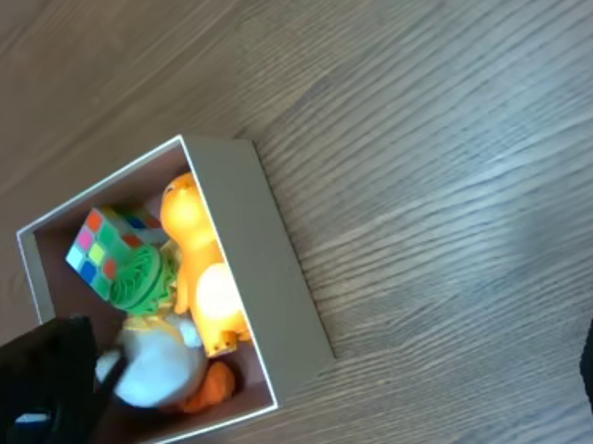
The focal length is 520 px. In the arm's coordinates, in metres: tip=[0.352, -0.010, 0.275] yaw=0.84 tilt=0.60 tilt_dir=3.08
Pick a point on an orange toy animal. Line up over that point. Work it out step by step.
Orange toy animal: pixel (206, 290)
Where the gripper would land: (494, 218)
Offset right in the picture ≈ -0.191 m
Offset up in the picture ≈ -0.054 m
Picture right, in the arm's axes = (cos(yaw), sin(yaw)) = (cos(0.84), sin(0.84)) = (0.667, 0.745)
Picture up, in the arm's axes = (-sin(yaw), cos(yaw)) = (-0.745, 0.667)
Move = offset right × picture right + offset up × picture up = -0.191 × (0.667, 0.745) + (-0.054) × (-0.745, 0.667) = (-0.087, -0.178) m
Goal = tip + move = (0.352, -0.010) + (-0.087, -0.178) = (0.265, -0.188) m
Length of the move = √((-0.087)² + (-0.178)²) = 0.198 m
Already lined up (within 0.02 m)? 0.198 ≥ 0.02, so no
